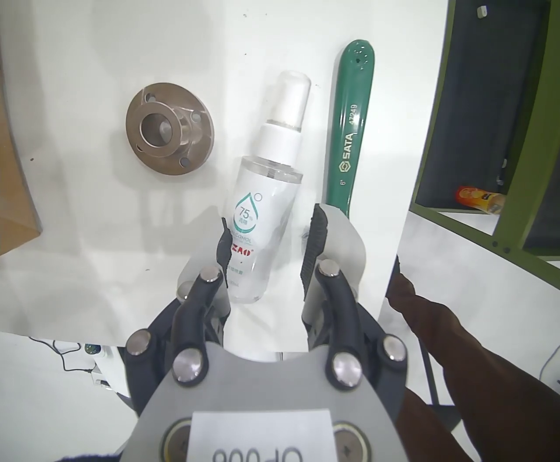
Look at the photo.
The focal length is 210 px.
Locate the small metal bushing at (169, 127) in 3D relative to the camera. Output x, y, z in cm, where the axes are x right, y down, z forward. (-6.1, -5.7, 12.5)
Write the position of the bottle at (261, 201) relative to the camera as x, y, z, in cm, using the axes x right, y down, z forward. (-0.5, -1.1, 10.6)
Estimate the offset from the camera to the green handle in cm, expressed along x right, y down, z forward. (5.0, -8.6, 12.0)
